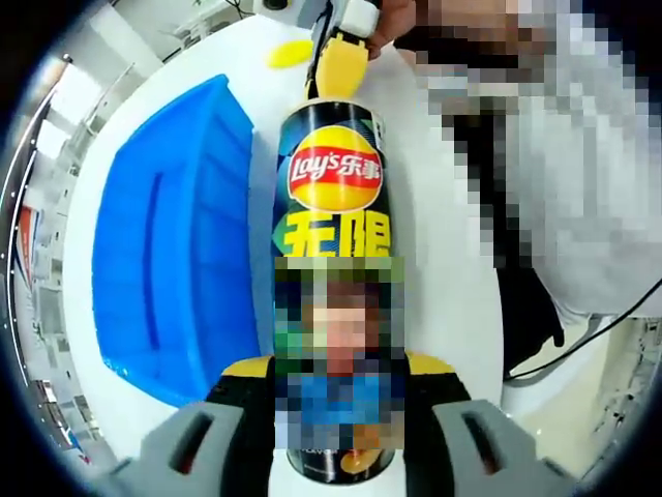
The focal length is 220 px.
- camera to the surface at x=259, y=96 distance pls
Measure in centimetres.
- 19 cm.
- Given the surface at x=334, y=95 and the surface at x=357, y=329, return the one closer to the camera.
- The surface at x=357, y=329.
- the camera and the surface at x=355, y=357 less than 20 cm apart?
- Yes.
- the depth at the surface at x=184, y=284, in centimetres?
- 8 cm.
